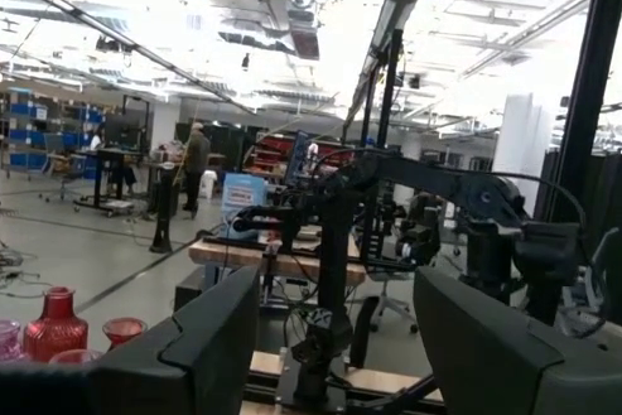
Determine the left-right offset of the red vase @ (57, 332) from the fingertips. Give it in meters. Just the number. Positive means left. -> 0.265
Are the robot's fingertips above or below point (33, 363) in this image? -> above
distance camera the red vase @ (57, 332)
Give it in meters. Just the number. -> 0.415
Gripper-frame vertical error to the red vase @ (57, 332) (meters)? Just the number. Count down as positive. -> 0.200
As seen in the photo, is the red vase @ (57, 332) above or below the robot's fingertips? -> below
